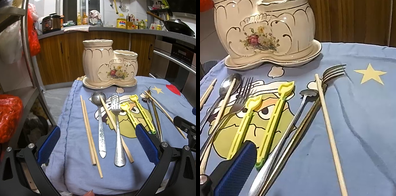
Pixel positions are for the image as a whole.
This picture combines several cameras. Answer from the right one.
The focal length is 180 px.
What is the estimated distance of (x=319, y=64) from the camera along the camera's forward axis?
29.3cm

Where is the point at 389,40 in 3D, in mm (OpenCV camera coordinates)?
(623, -400, 1052)

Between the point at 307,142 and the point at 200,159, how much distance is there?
0.133 meters

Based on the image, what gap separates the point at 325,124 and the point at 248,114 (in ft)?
0.328

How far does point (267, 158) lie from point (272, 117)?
0.056m

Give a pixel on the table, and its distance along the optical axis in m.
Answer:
(386, 135), 0.166 m

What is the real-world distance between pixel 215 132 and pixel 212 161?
0.137ft

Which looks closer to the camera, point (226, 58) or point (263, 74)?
point (263, 74)

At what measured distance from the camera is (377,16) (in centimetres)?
97.9

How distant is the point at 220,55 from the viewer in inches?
48.39

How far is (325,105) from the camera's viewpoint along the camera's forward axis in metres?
0.208

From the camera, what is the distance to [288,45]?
0.847ft

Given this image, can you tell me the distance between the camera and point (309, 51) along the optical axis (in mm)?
285

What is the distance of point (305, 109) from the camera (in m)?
0.220

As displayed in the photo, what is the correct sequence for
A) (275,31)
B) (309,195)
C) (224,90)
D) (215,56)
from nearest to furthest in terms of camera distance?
1. (309,195)
2. (275,31)
3. (224,90)
4. (215,56)

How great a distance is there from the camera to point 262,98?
25.2cm

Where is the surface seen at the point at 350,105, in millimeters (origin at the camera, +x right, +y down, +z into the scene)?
(64, 9, 210)

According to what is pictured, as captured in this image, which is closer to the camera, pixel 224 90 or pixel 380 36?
pixel 224 90
